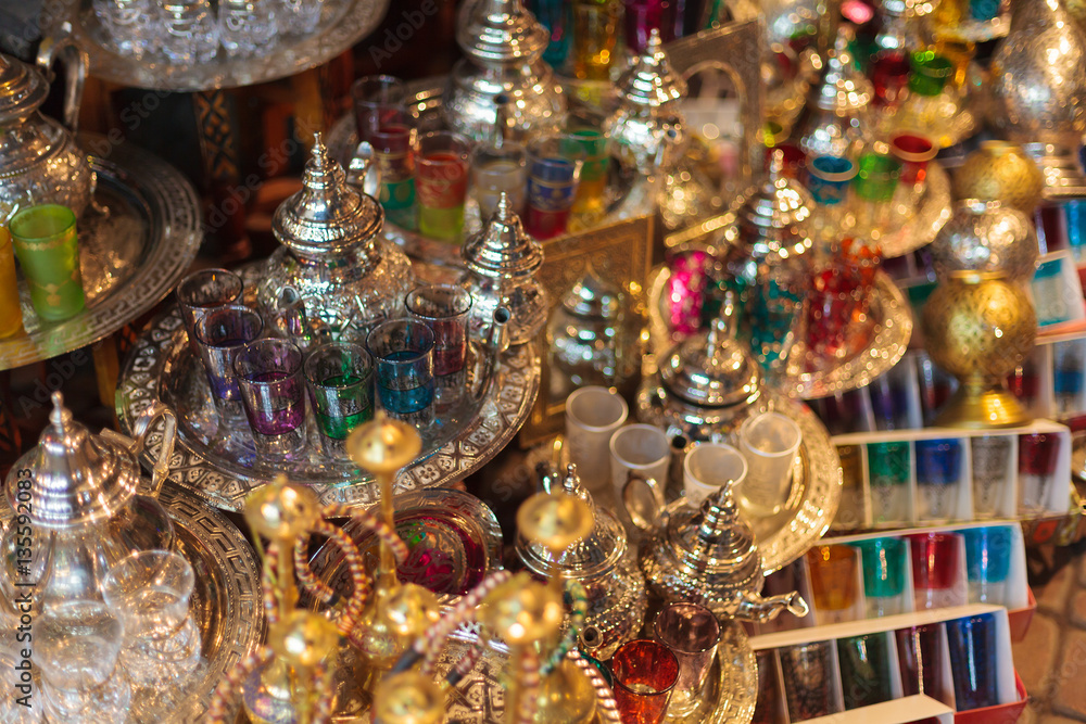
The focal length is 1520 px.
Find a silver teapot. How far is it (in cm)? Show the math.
Pixel: (593, 569)
Edges: (545, 462), (623, 643)
Size in the image = √((623 - 545)² + (643 - 462)²) = 197 px
Physical size ≈ 15.5 cm
Depth = focal length × physical size / size in the image = 1520 × 15.5 / 197 = 119.6 cm
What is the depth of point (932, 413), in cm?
161.2
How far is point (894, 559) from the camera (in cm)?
140.5
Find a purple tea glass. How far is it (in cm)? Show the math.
Pixel: (273, 395)
Edges: (265, 340), (282, 457)
Size in the image = √((282 - 265)² + (457 - 340)²) = 118 px
Physical size ≈ 9.1 cm
Depth = focal length × physical size / size in the image = 1520 × 9.1 / 118 = 117.2 cm
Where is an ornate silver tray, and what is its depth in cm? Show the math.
Pixel: (331, 481)
Edges: (120, 416), (510, 439)
Size in the image = √((510 - 120)² + (439 - 416)²) = 391 px
Physical size ≈ 30.9 cm
Depth = focal length × physical size / size in the image = 1520 × 30.9 / 391 = 120.1 cm
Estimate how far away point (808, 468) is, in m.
1.422
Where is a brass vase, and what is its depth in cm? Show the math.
Pixel: (980, 345)
Edges: (975, 271), (984, 427)
Size in the image = √((984 - 975)² + (427 - 271)²) = 156 px
Physical size ≈ 15.7 cm
Depth = focal length × physical size / size in the image = 1520 × 15.7 / 156 = 153.0 cm
